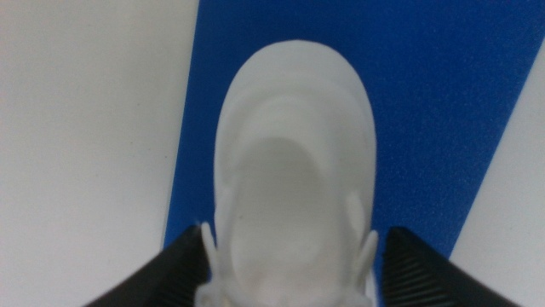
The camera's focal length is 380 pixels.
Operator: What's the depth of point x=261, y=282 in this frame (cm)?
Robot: About 13.8 cm.
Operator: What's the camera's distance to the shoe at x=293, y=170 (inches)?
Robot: About 5.5 in.
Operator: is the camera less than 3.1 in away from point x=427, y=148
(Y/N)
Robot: N.
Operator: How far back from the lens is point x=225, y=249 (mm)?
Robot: About 138 mm.
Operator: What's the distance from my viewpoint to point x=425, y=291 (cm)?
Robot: About 9.1 cm.
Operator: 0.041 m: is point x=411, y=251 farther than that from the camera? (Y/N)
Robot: Y.
